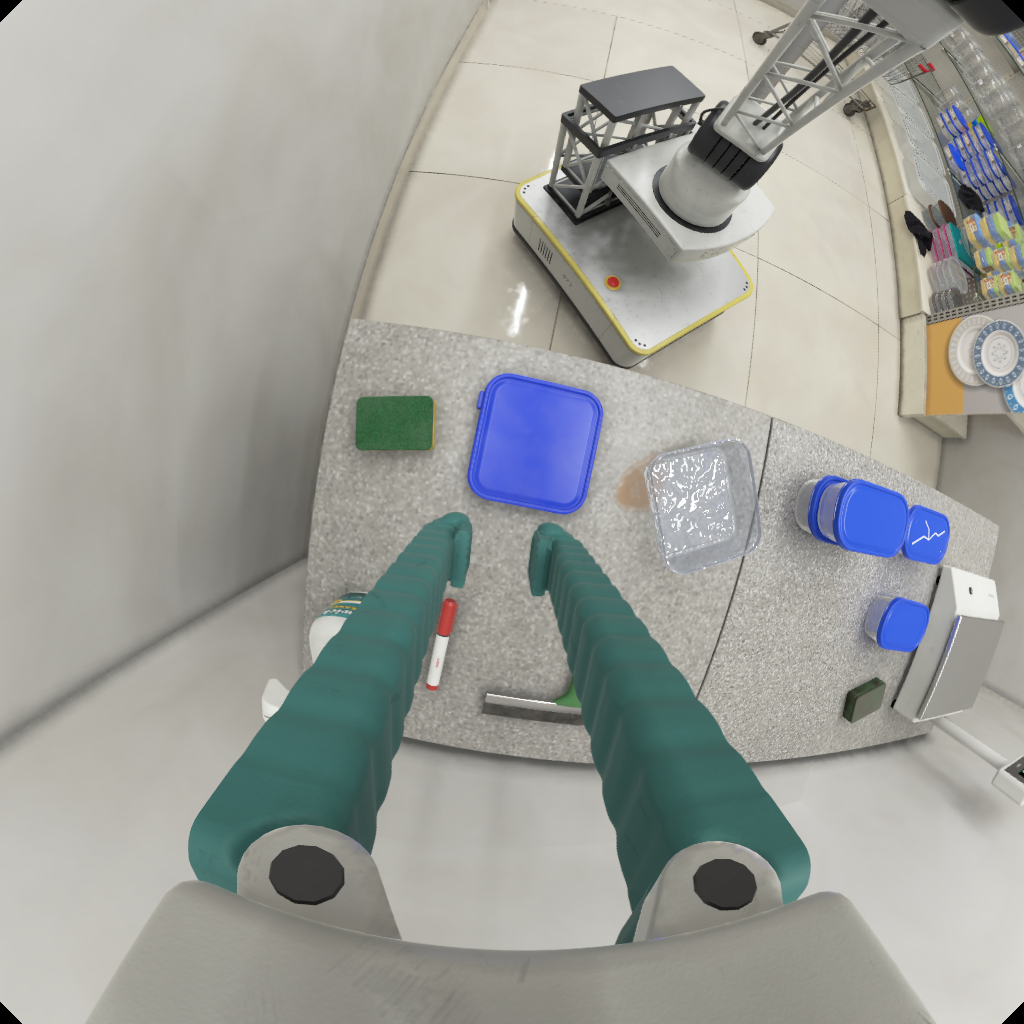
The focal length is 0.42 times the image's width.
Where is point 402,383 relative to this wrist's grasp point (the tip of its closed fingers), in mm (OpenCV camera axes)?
(-129, -190, 206)

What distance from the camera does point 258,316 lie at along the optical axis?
0.744 m

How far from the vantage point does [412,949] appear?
0.023 metres

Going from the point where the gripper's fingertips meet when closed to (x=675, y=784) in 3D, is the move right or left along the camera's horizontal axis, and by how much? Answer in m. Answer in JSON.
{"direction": "right", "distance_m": 0.038}

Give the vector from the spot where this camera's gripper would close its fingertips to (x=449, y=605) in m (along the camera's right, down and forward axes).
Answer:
(-0.071, 0.089, 0.226)

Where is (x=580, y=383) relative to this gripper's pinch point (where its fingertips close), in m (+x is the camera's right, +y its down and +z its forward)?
(0.094, -0.190, 0.213)

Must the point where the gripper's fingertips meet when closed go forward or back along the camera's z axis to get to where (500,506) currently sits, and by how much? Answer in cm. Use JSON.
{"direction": "forward", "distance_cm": 23.0}

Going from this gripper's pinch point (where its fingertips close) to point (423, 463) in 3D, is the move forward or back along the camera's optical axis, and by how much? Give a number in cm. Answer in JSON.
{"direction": "forward", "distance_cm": 22.0}

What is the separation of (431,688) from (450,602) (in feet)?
0.432

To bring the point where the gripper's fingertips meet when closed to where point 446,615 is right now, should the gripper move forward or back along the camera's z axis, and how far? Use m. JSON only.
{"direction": "forward", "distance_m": 0.227}

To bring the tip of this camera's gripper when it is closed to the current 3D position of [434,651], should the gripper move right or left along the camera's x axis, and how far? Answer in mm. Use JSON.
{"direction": "left", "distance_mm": 94}

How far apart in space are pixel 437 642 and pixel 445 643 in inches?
0.42

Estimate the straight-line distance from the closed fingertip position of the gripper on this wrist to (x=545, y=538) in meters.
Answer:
0.043

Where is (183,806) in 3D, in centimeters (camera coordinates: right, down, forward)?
(-38.2, 34.2, 30.6)

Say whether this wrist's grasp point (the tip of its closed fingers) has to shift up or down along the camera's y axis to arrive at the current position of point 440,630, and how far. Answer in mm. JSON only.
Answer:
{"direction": "down", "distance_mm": 124}

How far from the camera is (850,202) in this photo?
1.258 meters

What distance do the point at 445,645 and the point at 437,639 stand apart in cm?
1.3

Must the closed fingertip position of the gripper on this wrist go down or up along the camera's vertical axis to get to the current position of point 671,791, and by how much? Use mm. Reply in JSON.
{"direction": "down", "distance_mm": 22}

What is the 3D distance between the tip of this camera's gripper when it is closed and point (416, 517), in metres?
0.255

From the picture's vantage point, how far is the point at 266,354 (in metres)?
0.825
